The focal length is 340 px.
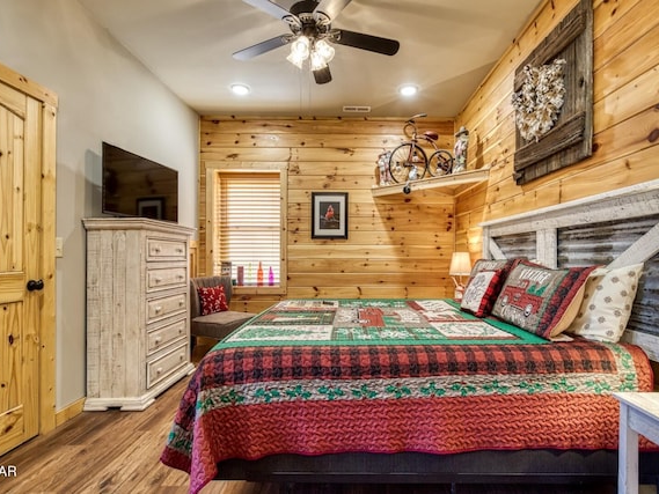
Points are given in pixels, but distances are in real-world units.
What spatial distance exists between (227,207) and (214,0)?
2.56m

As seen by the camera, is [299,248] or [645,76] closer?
[645,76]

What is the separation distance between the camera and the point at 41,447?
6.40ft

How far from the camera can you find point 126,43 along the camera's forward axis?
281 centimetres

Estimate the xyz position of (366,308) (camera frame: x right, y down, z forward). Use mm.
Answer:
(274, 450, 2467)

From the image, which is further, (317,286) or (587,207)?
(317,286)

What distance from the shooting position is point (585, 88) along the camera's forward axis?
73.9 inches

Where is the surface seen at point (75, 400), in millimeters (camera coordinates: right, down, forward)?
(-1732, 1053, 2332)

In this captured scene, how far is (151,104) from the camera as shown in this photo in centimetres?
326

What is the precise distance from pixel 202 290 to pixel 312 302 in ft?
4.95

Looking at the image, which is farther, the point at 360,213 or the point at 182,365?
the point at 360,213

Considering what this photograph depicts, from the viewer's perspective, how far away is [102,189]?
241cm

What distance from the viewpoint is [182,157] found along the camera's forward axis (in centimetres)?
387

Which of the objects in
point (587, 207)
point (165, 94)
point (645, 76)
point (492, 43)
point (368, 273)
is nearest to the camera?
point (645, 76)

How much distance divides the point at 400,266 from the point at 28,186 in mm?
3533

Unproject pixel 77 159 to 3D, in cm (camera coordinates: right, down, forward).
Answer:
(-176, -62, 238)

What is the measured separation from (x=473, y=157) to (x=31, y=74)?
3712 millimetres

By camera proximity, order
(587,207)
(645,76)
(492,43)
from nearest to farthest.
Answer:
1. (645,76)
2. (587,207)
3. (492,43)

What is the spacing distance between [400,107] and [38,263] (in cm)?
365

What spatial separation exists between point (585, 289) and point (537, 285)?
0.68ft

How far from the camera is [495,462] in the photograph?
1377mm

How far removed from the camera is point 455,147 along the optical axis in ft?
11.7

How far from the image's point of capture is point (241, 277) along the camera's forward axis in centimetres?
438
